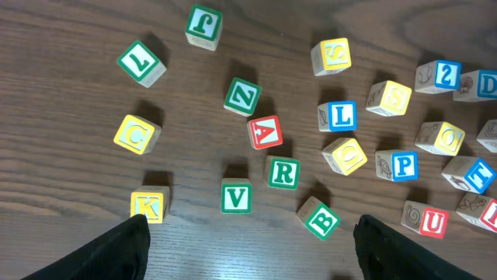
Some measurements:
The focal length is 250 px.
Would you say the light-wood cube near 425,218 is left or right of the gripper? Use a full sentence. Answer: Relative to the gripper, the light-wood cube near 425,218 is on the right.
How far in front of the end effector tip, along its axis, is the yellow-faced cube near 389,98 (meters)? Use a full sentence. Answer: To be level with the yellow-faced cube near 389,98, the gripper must still advance 0.19 m.
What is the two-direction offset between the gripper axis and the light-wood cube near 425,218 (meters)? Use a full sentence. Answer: In the gripper frame, pointing the fingers straight at the light-wood cube near 425,218 calls for a shift of 0.19 m to the right and 0.12 m down.
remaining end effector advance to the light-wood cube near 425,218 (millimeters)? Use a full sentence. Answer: In the pointing direction, the distance still to close between the jaws and the light-wood cube near 425,218 is 138 mm.
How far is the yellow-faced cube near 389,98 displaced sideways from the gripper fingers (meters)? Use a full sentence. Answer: With respect to the gripper tips, the lateral displacement of the yellow-faced cube near 389,98 is 0.15 m to the right.
